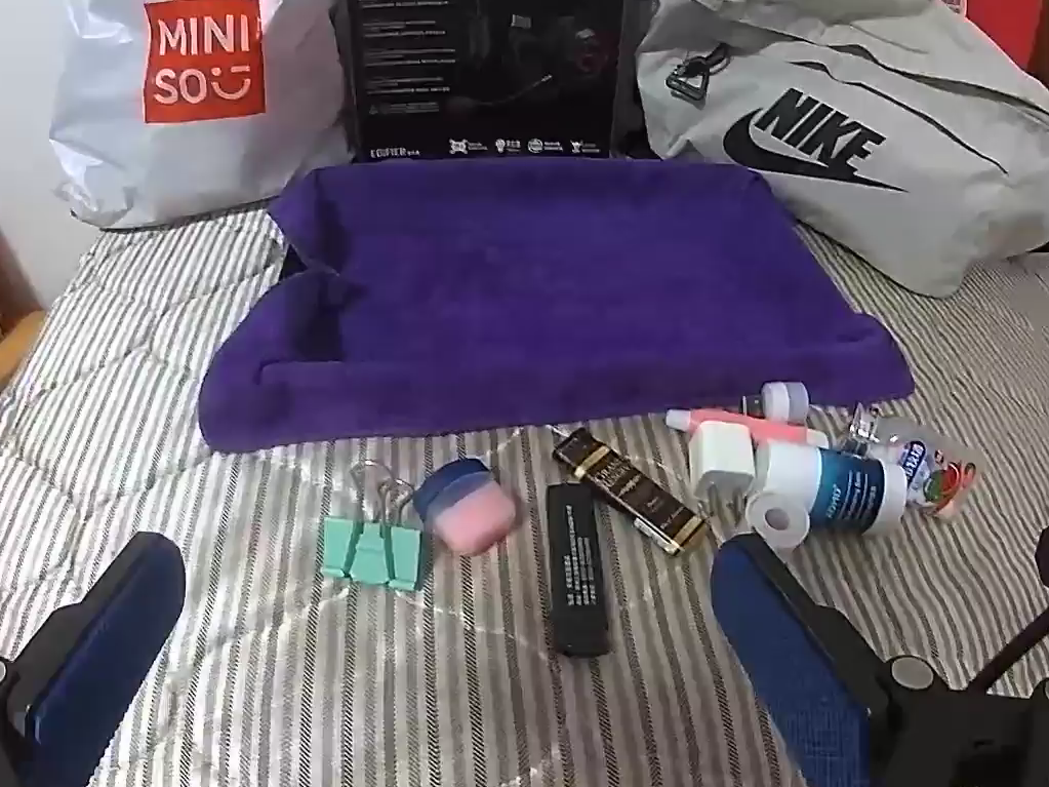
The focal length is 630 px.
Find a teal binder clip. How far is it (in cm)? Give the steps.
Position in the image: (365, 550)
Edge pixels: (331, 516), (422, 531)
Apparent size = sqrt((422 - 331)**2 + (531 - 516)**2) = 92 px
Real size ~ 3.8 cm
Distance = focal length * real size / apparent size = 630 * 3.8 / 92 = 26.0 cm
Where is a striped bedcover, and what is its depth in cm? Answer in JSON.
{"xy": [336, 777], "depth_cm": 18.9}
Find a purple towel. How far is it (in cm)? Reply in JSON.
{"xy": [461, 296], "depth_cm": 37.3}
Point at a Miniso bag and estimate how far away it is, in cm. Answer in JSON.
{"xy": [200, 91], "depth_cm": 37.0}
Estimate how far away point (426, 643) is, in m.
0.23
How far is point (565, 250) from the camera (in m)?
0.41
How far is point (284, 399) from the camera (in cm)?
29.1
